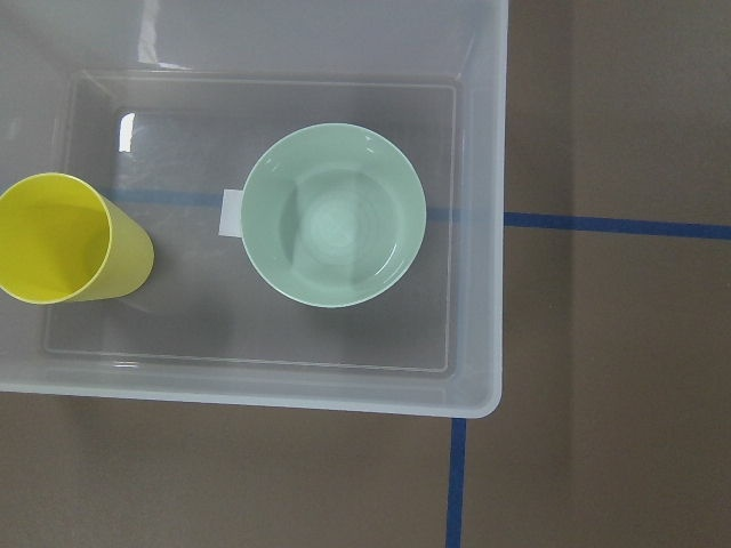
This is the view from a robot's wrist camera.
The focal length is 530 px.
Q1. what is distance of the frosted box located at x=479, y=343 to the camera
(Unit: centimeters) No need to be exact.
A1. 31

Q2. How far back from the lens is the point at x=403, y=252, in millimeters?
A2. 368

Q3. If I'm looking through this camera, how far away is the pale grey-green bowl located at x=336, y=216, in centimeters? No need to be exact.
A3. 39

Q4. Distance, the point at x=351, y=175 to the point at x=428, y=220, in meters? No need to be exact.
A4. 0.07

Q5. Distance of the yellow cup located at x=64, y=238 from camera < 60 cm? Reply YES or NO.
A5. YES.

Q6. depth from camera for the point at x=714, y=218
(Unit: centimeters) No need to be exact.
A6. 38

